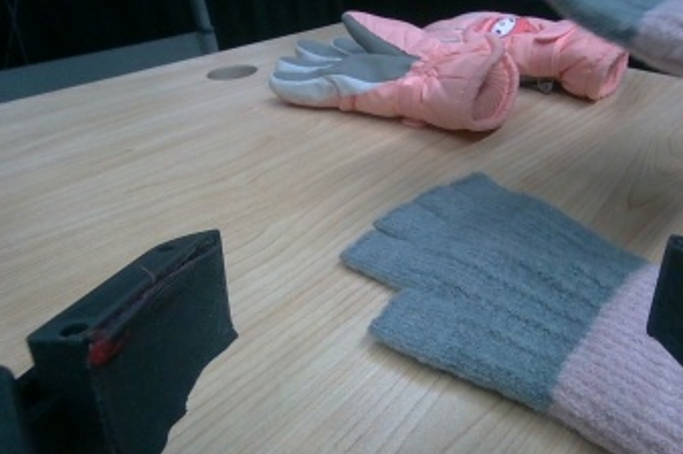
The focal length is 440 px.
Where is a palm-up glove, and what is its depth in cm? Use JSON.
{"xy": [556, 51], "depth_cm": 34.0}
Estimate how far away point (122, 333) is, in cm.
6.1
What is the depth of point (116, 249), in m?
0.212
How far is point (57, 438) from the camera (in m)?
0.058
